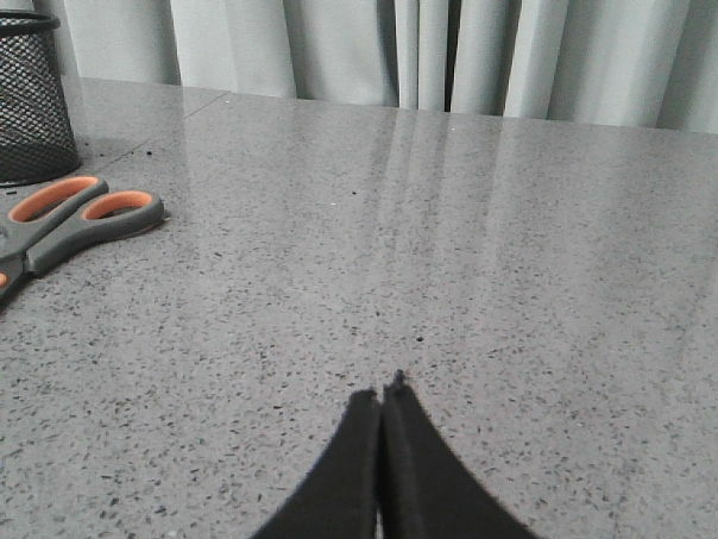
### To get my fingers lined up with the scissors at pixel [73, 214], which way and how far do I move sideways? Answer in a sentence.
I need to move sideways to line up with the scissors at pixel [73, 214], and the move is 174 mm left.

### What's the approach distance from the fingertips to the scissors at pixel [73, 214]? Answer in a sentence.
The scissors at pixel [73, 214] lies ahead of the gripper tips, along the gripper axis, by 228 mm.

